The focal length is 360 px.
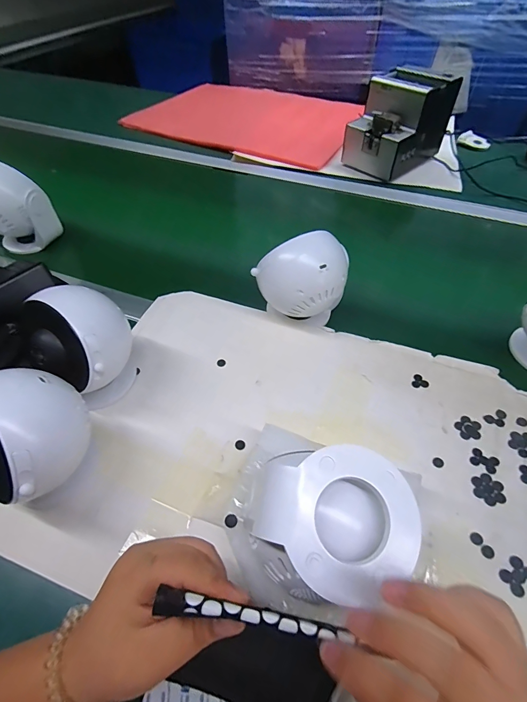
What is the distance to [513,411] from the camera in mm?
387

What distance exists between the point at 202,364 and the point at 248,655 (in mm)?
276

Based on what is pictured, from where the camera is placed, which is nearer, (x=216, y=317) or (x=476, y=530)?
(x=476, y=530)

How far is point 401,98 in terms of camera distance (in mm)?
666

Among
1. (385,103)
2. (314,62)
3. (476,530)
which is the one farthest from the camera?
(314,62)

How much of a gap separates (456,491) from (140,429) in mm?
319

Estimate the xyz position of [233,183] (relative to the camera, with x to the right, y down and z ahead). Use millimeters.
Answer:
(-94, -524, 1112)

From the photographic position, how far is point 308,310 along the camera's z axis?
416mm

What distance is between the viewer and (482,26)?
2.698 ft

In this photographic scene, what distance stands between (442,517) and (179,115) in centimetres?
103.9

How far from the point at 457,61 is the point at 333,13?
0.329m

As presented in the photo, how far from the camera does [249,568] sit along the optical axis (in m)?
0.269

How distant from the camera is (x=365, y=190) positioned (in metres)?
0.741

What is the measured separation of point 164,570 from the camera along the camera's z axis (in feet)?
0.634

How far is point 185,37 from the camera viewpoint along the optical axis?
1.785 m

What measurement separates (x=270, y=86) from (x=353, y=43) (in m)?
0.247

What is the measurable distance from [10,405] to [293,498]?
0.730ft

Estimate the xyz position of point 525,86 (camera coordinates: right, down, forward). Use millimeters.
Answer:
(636, -641, 862)

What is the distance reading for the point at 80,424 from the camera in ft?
1.003

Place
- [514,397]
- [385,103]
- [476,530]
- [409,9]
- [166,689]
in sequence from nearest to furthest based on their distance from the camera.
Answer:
[166,689] < [476,530] < [514,397] < [385,103] < [409,9]

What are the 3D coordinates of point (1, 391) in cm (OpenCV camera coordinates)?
(-20.1, 3.1, 27.3)

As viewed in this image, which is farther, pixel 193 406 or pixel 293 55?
pixel 293 55

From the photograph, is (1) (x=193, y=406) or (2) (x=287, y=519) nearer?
(2) (x=287, y=519)
